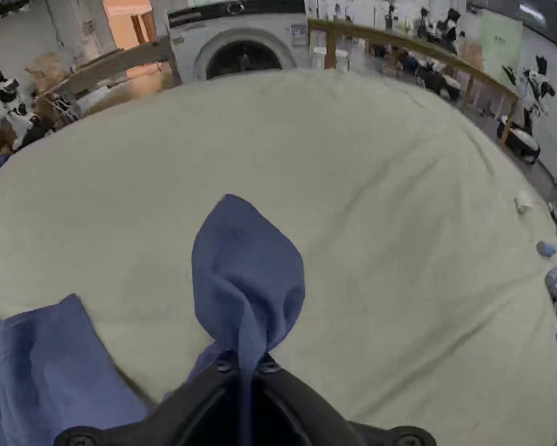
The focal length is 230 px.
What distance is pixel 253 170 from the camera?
0.24 meters

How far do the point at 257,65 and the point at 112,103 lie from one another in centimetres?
91.9

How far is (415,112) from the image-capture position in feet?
1.30

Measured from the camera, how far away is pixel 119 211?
208 millimetres

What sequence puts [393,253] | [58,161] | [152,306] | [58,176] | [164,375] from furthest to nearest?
1. [58,161]
2. [58,176]
3. [393,253]
4. [152,306]
5. [164,375]

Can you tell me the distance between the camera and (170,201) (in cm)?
21.4

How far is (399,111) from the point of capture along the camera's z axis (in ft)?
1.26

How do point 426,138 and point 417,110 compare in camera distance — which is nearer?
point 426,138

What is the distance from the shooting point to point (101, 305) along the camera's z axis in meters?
0.14

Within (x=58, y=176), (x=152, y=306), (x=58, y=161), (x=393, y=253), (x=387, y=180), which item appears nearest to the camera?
(x=152, y=306)

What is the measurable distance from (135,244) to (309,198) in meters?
0.17

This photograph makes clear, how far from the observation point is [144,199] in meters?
0.22

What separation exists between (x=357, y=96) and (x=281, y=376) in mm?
501

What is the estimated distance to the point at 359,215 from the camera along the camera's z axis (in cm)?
20.3

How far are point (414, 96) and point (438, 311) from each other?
0.57 m

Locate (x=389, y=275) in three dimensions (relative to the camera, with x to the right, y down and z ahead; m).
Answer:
(0.088, 0.038, 0.165)

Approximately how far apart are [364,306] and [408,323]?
38mm

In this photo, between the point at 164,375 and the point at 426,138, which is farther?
the point at 426,138

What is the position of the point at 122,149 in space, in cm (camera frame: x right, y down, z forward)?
(-24.6, -12.8, 30.2)

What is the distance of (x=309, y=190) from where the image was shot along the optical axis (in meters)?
0.22

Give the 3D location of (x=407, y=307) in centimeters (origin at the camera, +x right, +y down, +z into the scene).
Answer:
(9.9, 5.9, 14.8)

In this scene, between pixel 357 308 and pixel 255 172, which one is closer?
pixel 357 308

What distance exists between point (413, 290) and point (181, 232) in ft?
0.65
